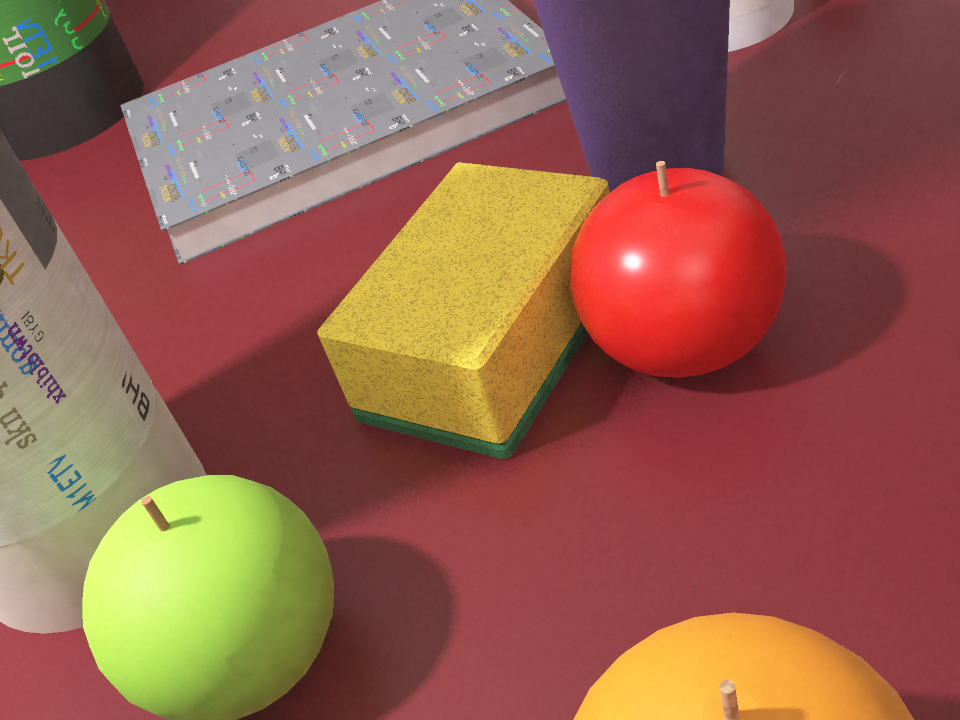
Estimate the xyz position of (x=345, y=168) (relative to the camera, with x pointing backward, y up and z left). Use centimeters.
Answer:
(-45.0, 7.8, 5.5)

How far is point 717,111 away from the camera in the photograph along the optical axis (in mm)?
381

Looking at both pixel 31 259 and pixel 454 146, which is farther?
pixel 454 146

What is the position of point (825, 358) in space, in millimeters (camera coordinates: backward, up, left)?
(-328, 0, -103)

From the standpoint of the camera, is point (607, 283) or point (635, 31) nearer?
point (607, 283)

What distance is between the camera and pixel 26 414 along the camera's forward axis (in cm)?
27.3

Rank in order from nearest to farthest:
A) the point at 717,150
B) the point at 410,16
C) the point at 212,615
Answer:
1. the point at 212,615
2. the point at 717,150
3. the point at 410,16

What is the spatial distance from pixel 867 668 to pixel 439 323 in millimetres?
157

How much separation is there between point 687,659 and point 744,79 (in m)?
0.310

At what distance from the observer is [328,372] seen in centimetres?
37.6

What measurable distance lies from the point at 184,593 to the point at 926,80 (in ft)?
1.088

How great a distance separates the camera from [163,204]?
0.447 metres

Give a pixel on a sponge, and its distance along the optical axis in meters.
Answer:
(467, 310), 0.318 meters

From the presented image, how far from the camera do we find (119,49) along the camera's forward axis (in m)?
0.553

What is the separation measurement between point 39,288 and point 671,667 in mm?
175

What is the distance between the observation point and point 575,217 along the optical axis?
0.339 metres

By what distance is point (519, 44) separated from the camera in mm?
477

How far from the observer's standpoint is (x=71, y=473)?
0.947 ft
